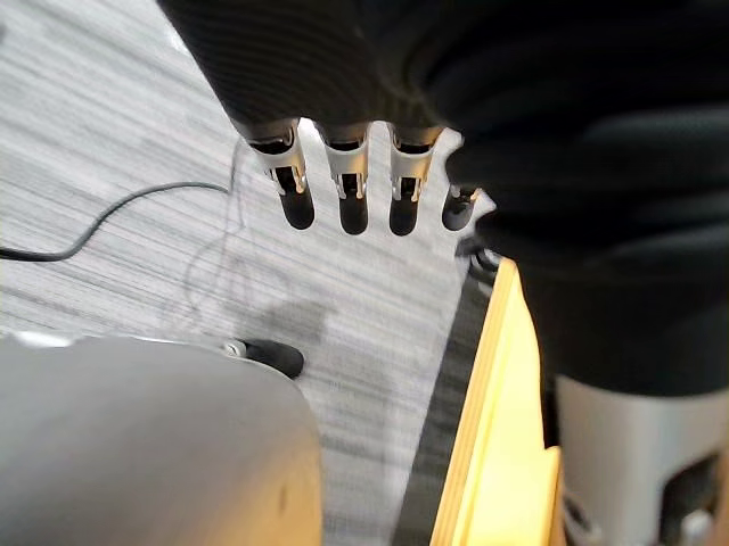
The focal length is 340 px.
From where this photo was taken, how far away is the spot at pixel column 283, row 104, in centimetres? 8.9cm.
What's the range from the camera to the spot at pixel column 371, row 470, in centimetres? 61.9cm.
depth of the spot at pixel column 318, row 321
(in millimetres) 626mm.
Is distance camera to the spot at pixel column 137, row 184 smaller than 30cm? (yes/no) No.
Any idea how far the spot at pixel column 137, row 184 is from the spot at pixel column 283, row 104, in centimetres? 58.3cm.
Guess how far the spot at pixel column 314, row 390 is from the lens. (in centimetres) 60.5cm.
